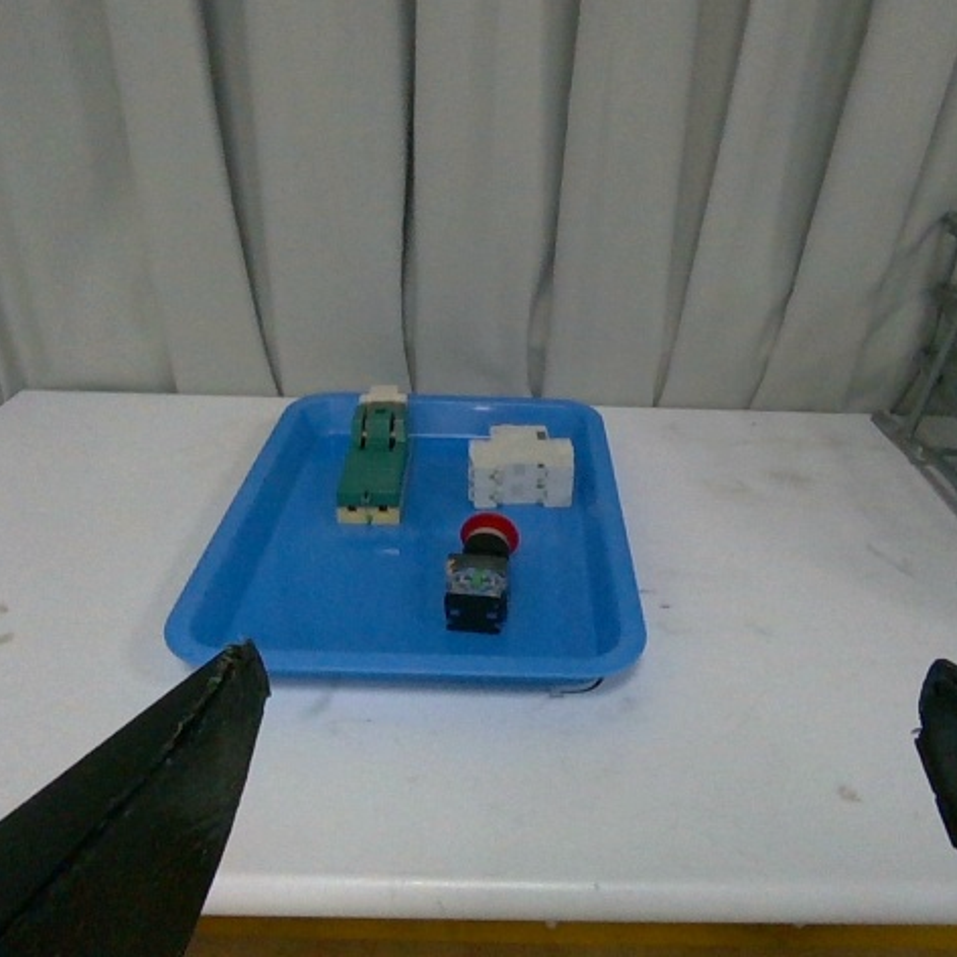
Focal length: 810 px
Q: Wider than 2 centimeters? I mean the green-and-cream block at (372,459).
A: yes
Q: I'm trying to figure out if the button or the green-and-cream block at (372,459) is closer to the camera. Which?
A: button
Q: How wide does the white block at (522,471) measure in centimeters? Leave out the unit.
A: 7.6
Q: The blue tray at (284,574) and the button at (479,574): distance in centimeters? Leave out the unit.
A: 13.8
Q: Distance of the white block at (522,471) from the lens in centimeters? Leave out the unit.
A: 58.9
